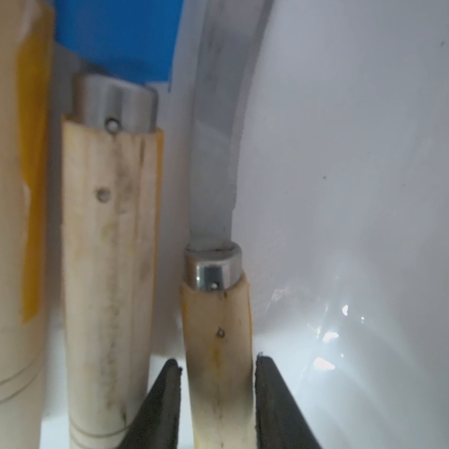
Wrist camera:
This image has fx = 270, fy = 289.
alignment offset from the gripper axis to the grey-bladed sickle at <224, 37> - right 0.01 meters and up 0.09 meters
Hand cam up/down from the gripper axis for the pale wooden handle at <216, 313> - up
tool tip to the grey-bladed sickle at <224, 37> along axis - 0.02 meters
